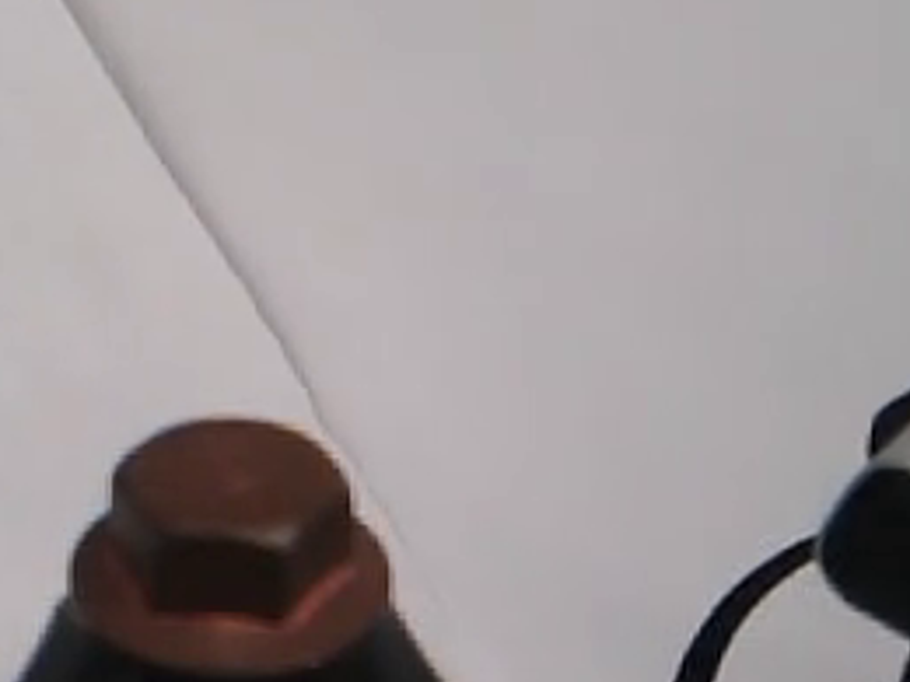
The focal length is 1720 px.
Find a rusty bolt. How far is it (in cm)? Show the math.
Location: (225, 561)
Edge pixels: (231, 421), (231, 673)
Size in pixels = 673 - 421 = 252 px
Real size ≈ 1.6 cm
Depth = focal length * real size / size in pixels = 1720 * 1.6 / 252 = 10.9 cm
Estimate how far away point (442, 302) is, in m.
0.764
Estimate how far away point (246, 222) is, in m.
0.806
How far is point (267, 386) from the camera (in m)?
0.776
